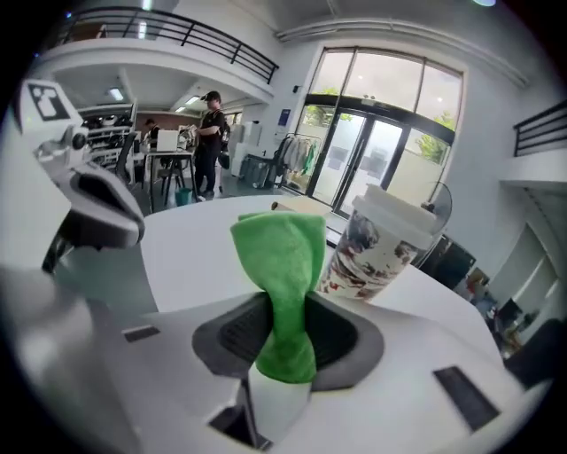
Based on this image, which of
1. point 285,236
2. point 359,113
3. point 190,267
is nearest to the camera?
point 285,236

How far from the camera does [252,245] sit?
10.3 centimetres

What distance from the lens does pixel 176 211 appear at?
0.308m

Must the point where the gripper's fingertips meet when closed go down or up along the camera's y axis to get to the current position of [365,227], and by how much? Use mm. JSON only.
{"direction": "up", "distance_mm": 51}

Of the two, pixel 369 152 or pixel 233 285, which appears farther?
pixel 369 152

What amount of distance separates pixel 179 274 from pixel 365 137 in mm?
3388

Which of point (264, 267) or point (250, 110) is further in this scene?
point (250, 110)

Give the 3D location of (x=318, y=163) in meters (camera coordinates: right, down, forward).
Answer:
(0.725, -1.485, 3.031)

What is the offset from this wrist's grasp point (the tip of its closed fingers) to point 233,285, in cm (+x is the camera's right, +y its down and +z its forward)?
(-8.0, 4.3, 8.6)

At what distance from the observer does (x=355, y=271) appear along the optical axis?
0.128 m

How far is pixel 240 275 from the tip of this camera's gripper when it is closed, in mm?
136

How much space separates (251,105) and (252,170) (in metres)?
2.387

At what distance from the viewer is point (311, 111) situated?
2778mm

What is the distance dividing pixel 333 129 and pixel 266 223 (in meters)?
3.504

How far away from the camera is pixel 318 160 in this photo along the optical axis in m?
3.012

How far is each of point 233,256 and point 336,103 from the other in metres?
3.743

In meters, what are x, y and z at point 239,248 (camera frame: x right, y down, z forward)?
(-0.040, 0.019, 0.106)

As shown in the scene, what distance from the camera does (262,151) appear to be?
11.720 feet

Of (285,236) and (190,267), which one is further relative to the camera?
(190,267)

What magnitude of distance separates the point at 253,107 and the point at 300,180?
2902 mm

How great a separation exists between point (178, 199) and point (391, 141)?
373.4 cm

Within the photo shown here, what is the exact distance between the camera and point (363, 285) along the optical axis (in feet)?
0.418

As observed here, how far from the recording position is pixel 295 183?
3.702 metres

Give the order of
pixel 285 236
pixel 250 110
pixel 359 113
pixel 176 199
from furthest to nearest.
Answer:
pixel 250 110 → pixel 359 113 → pixel 176 199 → pixel 285 236

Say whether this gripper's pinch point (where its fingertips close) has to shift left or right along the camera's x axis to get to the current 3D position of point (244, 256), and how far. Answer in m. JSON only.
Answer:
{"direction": "left", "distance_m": 0.028}

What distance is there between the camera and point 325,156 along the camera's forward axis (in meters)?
2.932

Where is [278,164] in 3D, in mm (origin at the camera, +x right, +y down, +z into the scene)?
(-233, -1437, 3013)
